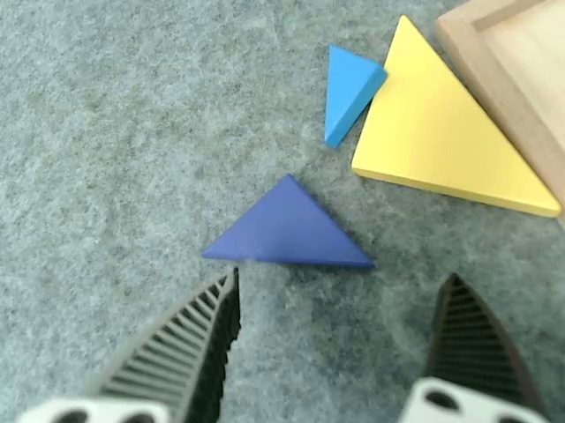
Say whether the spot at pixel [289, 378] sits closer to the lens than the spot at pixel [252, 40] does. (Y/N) Y
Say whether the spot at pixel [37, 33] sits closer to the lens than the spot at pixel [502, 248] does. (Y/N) N
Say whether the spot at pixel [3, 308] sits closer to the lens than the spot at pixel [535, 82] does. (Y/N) N
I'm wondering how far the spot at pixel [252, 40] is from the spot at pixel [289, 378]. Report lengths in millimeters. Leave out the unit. 150
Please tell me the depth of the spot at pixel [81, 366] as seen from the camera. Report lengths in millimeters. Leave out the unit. 174
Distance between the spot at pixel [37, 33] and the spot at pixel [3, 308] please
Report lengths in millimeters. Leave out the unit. 171
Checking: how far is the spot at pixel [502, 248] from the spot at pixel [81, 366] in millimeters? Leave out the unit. 175
